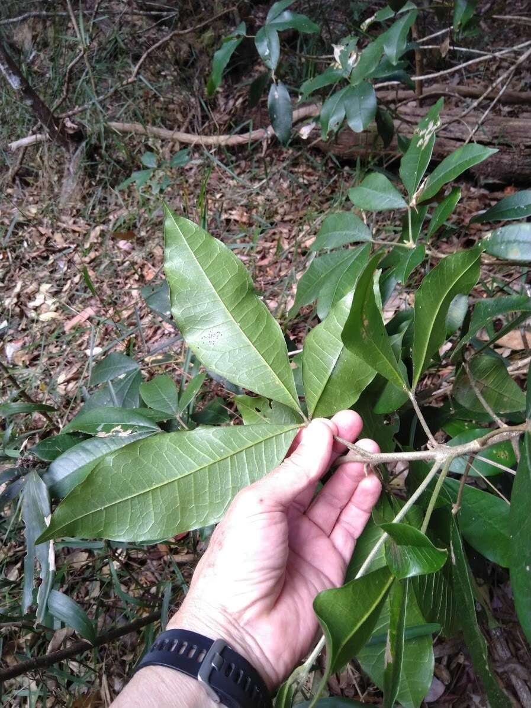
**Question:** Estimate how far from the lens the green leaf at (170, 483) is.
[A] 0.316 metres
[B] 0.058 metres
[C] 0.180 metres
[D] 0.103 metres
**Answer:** [A]

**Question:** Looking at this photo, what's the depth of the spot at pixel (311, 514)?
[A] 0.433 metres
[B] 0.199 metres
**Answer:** [A]

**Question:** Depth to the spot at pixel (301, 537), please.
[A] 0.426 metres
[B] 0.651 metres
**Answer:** [A]

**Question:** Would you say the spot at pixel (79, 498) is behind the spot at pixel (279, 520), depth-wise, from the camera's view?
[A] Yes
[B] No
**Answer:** [B]

